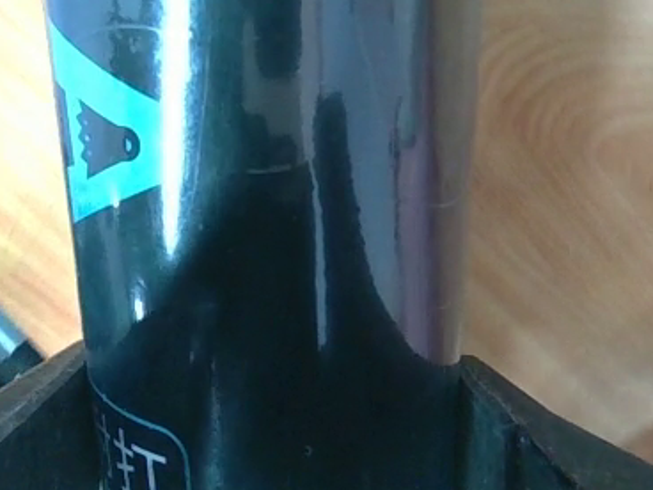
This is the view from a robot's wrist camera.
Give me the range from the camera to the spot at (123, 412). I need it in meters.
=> ~0.107 m
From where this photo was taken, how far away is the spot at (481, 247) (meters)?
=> ~0.162 m
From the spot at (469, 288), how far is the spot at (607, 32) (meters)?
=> ~0.058 m
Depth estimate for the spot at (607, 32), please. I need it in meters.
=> ~0.137 m
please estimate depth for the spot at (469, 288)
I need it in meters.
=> ~0.166 m
